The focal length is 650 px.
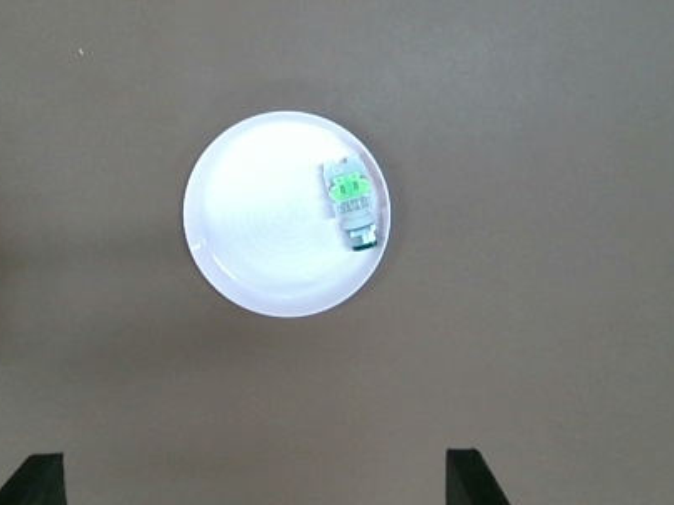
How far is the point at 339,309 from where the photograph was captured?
1.983ft

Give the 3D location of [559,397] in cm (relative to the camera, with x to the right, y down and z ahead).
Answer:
(20.9, 13.6, 62.4)

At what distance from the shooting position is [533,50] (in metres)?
0.568

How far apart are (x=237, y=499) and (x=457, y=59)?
465 mm

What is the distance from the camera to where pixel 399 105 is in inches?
22.59

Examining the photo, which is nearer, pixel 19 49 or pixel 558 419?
pixel 19 49

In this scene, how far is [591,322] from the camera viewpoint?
0.612 metres

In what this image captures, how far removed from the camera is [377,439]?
24.72 inches

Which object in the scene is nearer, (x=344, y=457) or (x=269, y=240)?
(x=269, y=240)

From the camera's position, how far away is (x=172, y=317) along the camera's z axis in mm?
603

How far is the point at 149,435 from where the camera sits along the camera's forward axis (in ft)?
2.042

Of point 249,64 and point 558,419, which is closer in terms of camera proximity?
point 249,64

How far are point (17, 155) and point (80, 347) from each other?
0.189 metres

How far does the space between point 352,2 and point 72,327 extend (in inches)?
15.58

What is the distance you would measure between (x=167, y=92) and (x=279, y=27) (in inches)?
4.54

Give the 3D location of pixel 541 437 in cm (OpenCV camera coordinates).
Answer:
(19.3, 17.6, 63.1)

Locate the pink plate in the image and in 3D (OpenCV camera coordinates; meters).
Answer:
[262, 242], at (-0.068, -0.009, 0.585)

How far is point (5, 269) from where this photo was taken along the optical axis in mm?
591
